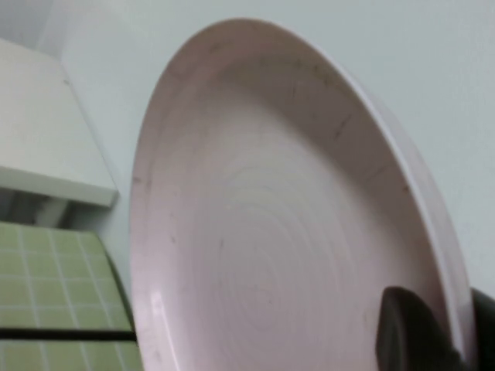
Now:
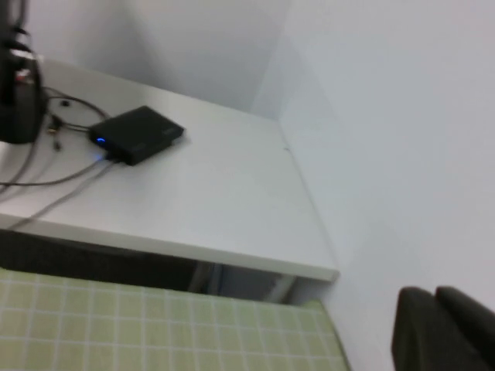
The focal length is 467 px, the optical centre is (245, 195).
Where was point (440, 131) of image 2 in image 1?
out of view
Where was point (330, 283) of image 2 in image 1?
[108, 209]
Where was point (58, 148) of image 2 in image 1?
out of view
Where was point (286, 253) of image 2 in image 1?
[45, 166]
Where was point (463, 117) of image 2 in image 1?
out of view
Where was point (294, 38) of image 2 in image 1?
out of view
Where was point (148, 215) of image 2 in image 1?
out of view
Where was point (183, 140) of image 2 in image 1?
out of view
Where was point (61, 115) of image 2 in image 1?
out of view
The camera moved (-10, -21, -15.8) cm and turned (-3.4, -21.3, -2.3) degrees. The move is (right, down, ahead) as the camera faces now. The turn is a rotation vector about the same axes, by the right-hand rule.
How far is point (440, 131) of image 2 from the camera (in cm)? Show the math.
Same point in image 1: out of view, so can't triangulate
Estimated depth: about 72.2 cm
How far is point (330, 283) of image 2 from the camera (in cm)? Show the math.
Same point in image 1: (108, 209)
Lens distortion: small
Corrected for the turn = (108, 209) rotated by (3.4, 21.3, 2.3) degrees = (286, 179)
Shift in y = 179 - 283 = -104 px
Pixels from centre = 179 - 195 = -16 px
Depth = (focal length * move down - pixels from centre * move ahead) / shift = (467 * (-21) - (-16) * (-15.8)) / (-104) = (-9807 - 252.8) / (-104) = -10059.8 / (-104) = 96.7 cm
